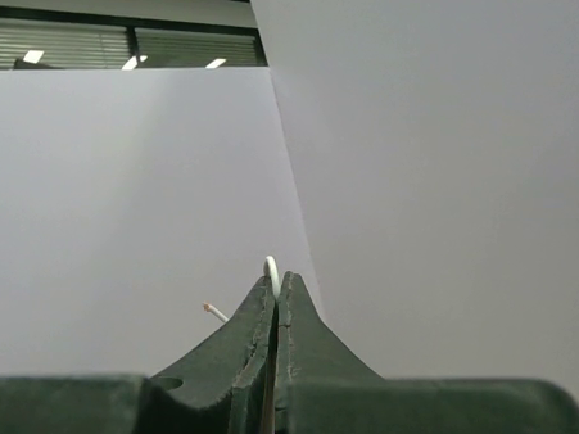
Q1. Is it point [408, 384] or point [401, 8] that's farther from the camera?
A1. point [401, 8]

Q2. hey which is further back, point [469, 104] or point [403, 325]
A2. point [403, 325]

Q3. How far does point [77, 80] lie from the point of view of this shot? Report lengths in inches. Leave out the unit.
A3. 29.1

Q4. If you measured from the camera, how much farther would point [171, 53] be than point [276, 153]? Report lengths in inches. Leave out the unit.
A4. 106.1

